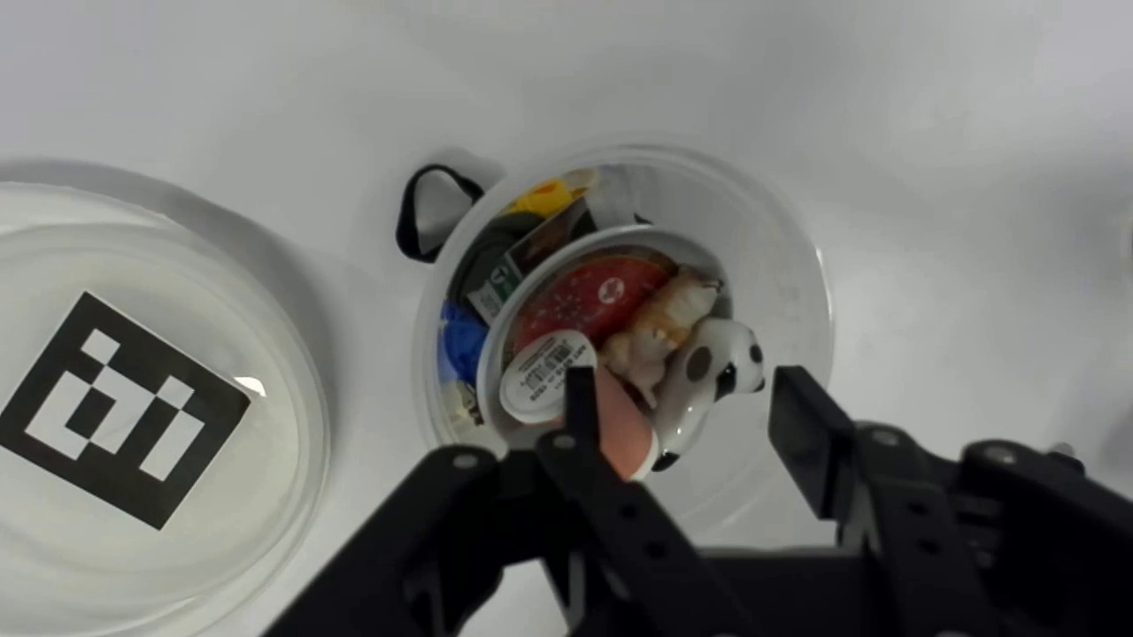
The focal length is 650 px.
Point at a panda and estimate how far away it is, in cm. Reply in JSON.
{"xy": [704, 383], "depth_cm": 18.2}
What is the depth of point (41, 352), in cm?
18.8
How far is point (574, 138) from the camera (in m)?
0.23
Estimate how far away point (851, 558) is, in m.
0.10
